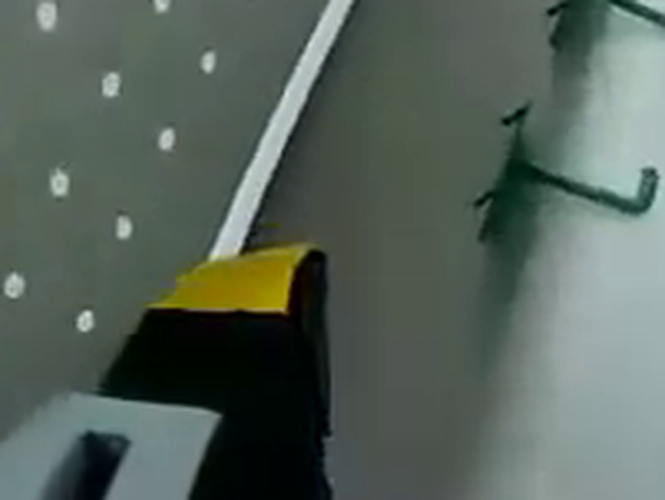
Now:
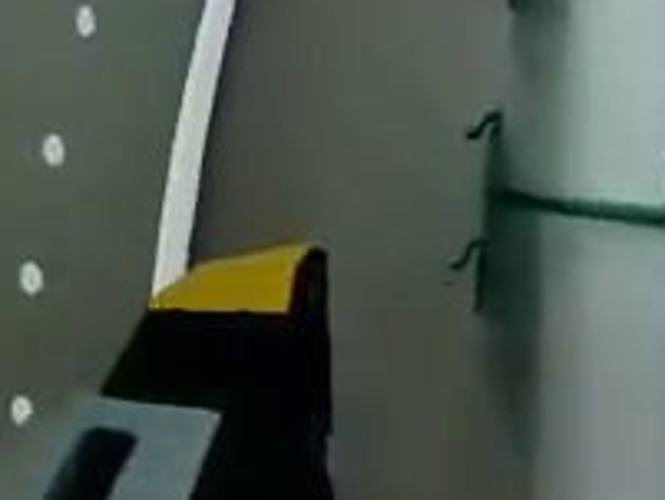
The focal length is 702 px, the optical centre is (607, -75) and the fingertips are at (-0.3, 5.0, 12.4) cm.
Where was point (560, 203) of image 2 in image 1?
[559, 180]
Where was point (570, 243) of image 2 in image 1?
[559, 213]
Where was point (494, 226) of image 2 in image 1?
[508, 186]
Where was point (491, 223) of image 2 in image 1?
[506, 183]
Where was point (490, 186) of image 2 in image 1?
[511, 158]
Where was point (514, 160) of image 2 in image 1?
[531, 146]
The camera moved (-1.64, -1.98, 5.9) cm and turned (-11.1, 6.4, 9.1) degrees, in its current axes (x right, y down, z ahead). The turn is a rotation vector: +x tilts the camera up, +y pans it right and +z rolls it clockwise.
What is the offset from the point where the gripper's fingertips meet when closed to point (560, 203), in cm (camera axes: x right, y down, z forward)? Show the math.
Match in image 1: (559, 180)
Lens distortion: noticeable, but triangulation still works here
With the camera's turn undone = (559, 180) rotated by (11.1, -6.4, -9.1) degrees = (513, 47)
Shift in y = 47 − 203 = -156 px
Pixels from centre = 47 − (-75) = 122 px
Depth = (focal length × move down − pixels from centre × move ahead) ÷ shift = (702 × (-1.98) − 122 × 5.9) ÷ (-156) = (-1389.96 − 719.8) ÷ (-156) = -2109.76 ÷ (-156) = 13.5 cm
Right of the camera ≈ -0.9 cm
Down from the camera ≈ 5.7 cm
From the fingertips = (right, down, depth) − fingertips = (-0.9, 5.7, 13.5) − (-0.3, 5.0, 12.4) = (-0.6, 0.7, 1.1) cm
Between the fingers? maybe
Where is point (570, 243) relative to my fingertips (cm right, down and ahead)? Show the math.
Match in image 1: (559, 213)
Lens distortion: noticeable, but triangulation still works here
With the camera's turn undone = (559, 213) rotated by (11.1, -6.4, -9.1) degrees = (518, 76)
Shift in y = 76 − 243 = -167 px
Pixels from centre = 76 − (-75) = 151 px
Depth = (focal length × move down − pixels from centre × move ahead) ÷ shift = (702 × (-1.98) − 151 × 5.9) ÷ (-167) = (-1389.96 − 890.9) ÷ (-167) = -2280.86 ÷ (-167) = 13.7 cm
Right of the camera ≈ -0.8 cm
Down from the camera ≈ 6.7 cm
From the fingertips = (right, down, depth) − fingertips = (-0.8, 6.7, 13.7) − (-0.3, 5.0, 12.4) = (-0.5, 1.7, 1.3) cm
Between the fingers? maybe
